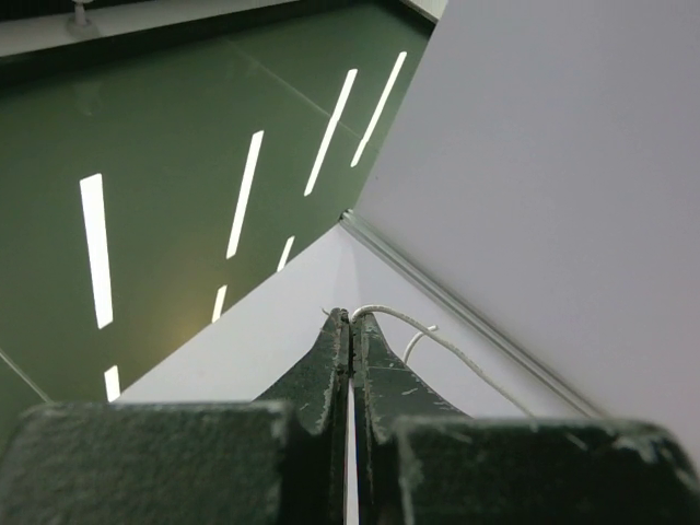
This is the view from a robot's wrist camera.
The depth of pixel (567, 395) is 0.97 m.
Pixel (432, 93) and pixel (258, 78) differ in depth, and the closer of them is pixel (432, 93).
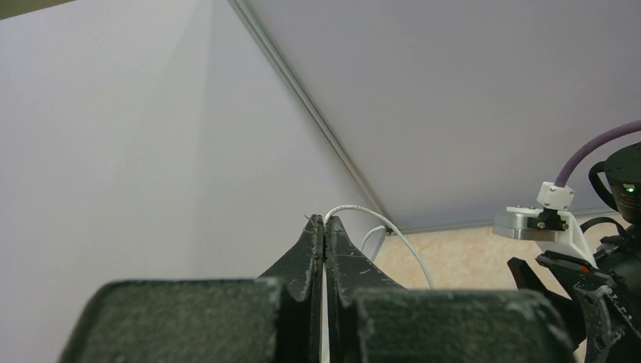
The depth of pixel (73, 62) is 0.59 m.
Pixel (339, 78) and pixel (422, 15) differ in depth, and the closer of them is pixel (422, 15).
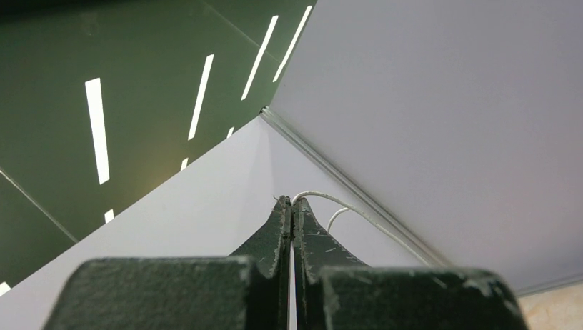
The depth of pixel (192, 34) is 1.49 m.
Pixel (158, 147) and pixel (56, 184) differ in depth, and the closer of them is pixel (56, 184).
